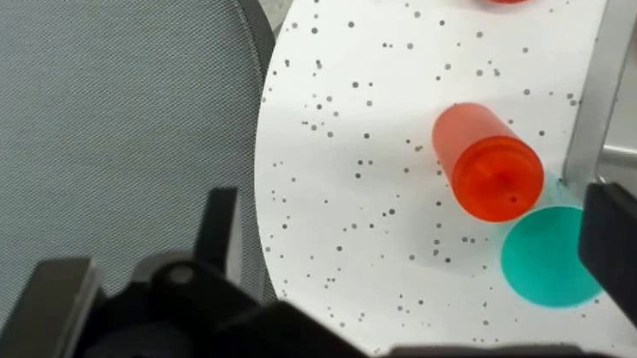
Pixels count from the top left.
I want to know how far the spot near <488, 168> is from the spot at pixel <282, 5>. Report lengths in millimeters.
It comes to 687 millimetres.

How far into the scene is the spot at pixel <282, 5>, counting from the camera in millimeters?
873 millimetres, roughly.

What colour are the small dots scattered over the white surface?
The dots are grey.

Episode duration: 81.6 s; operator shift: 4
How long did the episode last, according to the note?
The episode lasted 81.6 s.

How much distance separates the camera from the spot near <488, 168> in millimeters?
Roughly 240 millimetres.

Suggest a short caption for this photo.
Colourful cups on a speckled surface

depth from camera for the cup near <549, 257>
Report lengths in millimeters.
Approximately 269 millimetres.

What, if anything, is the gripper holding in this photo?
The gripper isn't holding anything.

